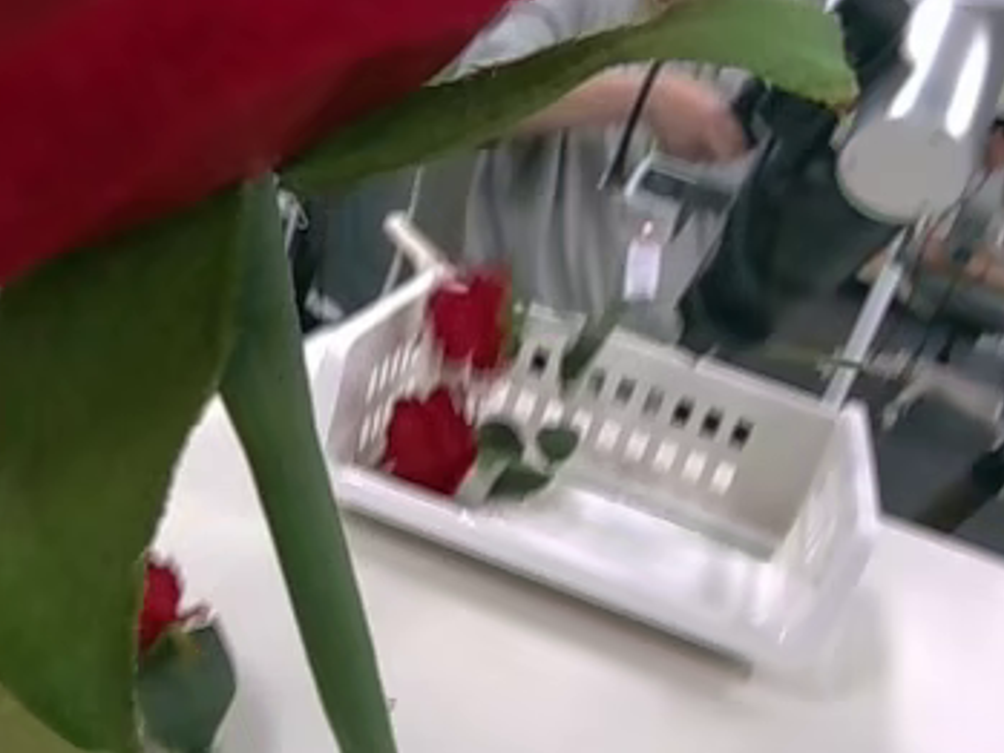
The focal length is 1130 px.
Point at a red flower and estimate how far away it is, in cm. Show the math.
Pixel: (432, 444)
Edge pixels: (390, 428), (477, 449)
Size in pixels = sqrt((477 - 390)**2 + (449 - 428)**2) = 89 px
Actual size ~ 6.2 cm
Depth = focal length * actual size / size in pixels = 1130 * 6.2 / 89 = 78.7 cm
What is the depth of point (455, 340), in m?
0.870
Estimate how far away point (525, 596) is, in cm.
74.4
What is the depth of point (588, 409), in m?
0.939
